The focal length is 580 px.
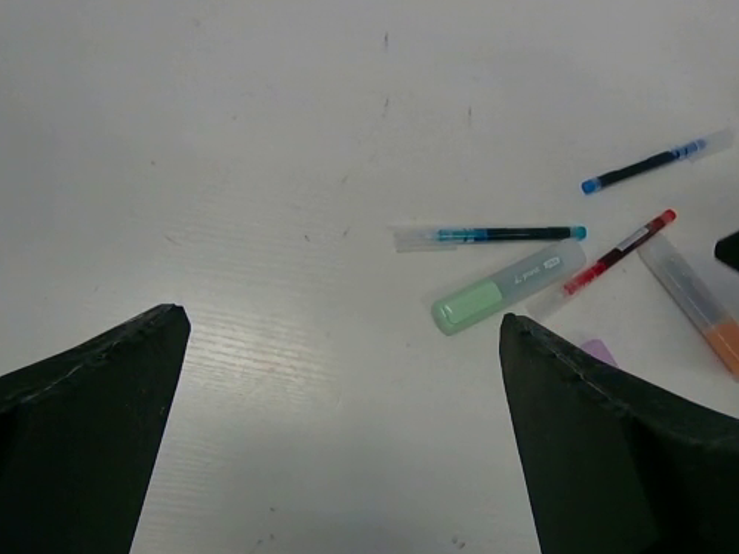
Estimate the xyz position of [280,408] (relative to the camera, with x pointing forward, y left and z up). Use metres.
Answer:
(0.368, 0.056, -0.082)

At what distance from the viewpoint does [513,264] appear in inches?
16.12

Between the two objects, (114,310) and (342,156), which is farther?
(342,156)

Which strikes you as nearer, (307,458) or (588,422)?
(588,422)

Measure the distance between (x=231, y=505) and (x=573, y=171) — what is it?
0.33 metres

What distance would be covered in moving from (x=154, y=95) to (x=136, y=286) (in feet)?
0.45

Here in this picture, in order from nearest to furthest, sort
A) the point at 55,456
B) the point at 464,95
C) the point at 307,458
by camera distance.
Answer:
the point at 55,456 → the point at 307,458 → the point at 464,95

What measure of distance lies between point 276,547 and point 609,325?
0.874ft

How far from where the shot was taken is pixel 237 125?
0.41 metres

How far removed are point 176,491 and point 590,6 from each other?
0.48 meters

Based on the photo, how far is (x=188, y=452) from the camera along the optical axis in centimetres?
35.5

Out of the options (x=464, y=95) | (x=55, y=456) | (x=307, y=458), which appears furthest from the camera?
(x=464, y=95)

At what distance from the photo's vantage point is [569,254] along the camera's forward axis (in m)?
0.42

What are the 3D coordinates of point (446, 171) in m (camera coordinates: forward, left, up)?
(0.420, -0.056, 0.077)

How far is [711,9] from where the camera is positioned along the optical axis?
492 millimetres

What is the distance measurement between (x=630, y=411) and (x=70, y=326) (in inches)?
14.01

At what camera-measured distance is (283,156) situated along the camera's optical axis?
0.41 metres

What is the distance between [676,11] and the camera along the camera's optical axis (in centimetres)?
48.6

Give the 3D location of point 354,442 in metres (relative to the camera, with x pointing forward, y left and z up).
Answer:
(0.370, 0.010, -0.104)

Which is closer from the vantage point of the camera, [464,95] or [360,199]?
[360,199]

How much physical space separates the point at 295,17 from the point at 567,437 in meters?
0.41

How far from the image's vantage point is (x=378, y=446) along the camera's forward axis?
37.2 centimetres

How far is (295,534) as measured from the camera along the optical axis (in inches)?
13.92
